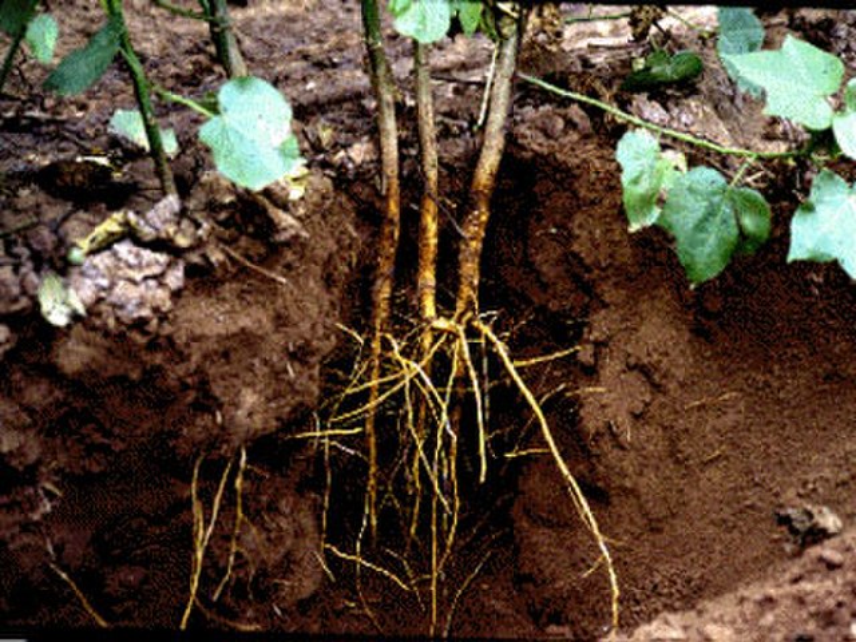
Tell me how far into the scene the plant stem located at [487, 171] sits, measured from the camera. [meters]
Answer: roughly 1.24 m
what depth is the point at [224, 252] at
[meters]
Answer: roughly 1.14 m
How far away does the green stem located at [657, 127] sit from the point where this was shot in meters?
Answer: roughly 1.16 m
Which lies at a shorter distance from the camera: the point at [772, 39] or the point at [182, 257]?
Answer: the point at [182, 257]
